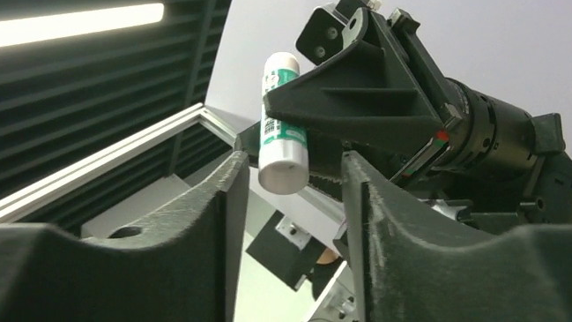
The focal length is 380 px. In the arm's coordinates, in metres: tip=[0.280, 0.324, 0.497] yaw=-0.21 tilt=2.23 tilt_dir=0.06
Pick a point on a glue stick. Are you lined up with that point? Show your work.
Glue stick: at (283, 145)
Where the gripper would land, going straight down: (294, 184)
Gap right in the image ≈ 0.006 m (as if seen from straight overhead; perspective puts the point's pixel left of the landing spot)
Gap up in the image ≈ -0.013 m (as if seen from straight overhead; perspective puts the point's pixel above the landing spot)
Image right, in the arm's axes = (cos(yaw), sin(yaw)) = (cos(-0.21), sin(-0.21)) = (0.978, -0.208)
Image up, in the arm's axes = (-sin(yaw), cos(yaw)) = (0.208, 0.978)
Move = gap right × image right + gap up × image up = 0.006 × (0.978, -0.208) + (-0.013) × (0.208, 0.978) = (0.003, -0.014) m
New position = tip + move = (0.280, 0.324) + (0.003, -0.014) = (0.283, 0.310) m
Length of the move = √(0.003² + (-0.014)²) = 0.014 m
Lined up (within 0.02 m)? 0.014 < 0.02, so yes
